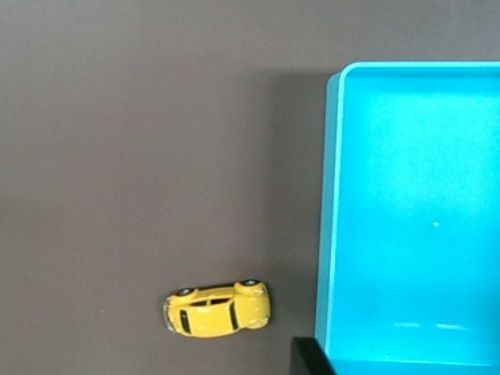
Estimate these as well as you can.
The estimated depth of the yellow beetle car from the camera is 51.8 centimeters.
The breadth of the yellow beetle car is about 4.9 centimeters.
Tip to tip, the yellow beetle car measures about 11.0 centimeters.
